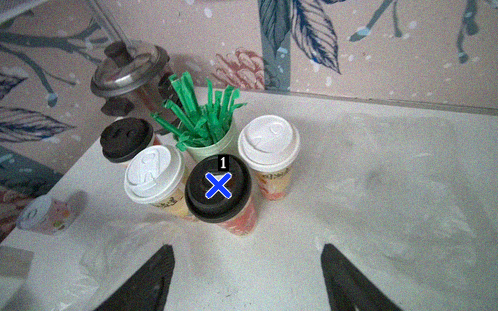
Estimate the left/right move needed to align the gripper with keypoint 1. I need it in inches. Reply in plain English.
Compared with the fingertips, keypoint 1 sits off to the side by 1.5 inches left.
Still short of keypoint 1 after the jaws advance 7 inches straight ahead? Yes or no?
no
